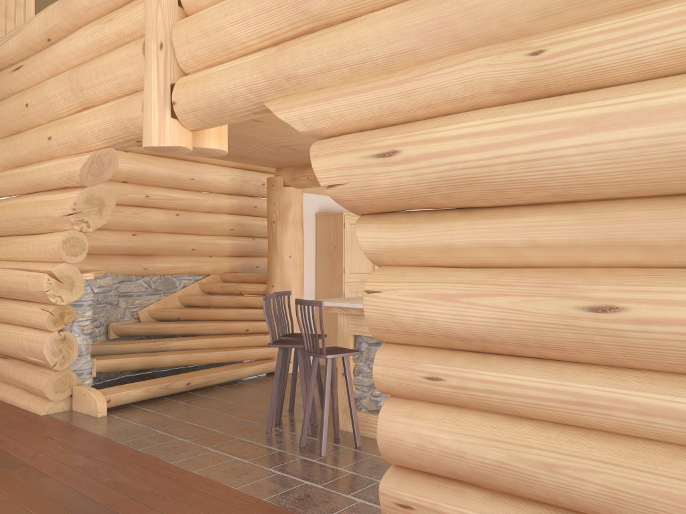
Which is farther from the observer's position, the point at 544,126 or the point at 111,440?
the point at 111,440

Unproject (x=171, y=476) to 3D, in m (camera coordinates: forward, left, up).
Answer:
(4.54, 1.31, -1.68)

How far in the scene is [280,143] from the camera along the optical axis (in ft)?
23.0

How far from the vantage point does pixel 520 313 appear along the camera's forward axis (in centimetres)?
283

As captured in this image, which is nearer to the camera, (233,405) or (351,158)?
(351,158)

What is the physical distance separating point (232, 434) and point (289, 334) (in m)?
1.27

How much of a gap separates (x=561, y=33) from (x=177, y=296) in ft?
24.1

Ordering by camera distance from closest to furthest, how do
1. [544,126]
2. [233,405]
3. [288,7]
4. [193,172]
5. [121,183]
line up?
[544,126]
[288,7]
[233,405]
[121,183]
[193,172]

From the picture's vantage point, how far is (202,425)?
5.97 meters

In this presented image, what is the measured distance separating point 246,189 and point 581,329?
7.89m

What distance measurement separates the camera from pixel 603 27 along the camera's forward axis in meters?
2.68

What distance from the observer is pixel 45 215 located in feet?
21.5

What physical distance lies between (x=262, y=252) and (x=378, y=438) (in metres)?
7.13

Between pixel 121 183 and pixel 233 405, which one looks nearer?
pixel 233 405

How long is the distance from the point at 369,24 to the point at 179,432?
13.7ft

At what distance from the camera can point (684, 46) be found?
96.8 inches

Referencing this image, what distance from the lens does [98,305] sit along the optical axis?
8005 millimetres

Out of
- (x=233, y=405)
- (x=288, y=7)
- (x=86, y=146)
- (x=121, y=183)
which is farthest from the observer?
(x=121, y=183)

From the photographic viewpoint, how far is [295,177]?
8.63 metres

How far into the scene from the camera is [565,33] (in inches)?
110

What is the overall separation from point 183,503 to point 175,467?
75cm

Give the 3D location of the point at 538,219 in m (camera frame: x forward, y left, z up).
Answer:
(2.92, -0.96, 0.18)

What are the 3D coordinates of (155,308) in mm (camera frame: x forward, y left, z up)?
(8771, 2764, -757)
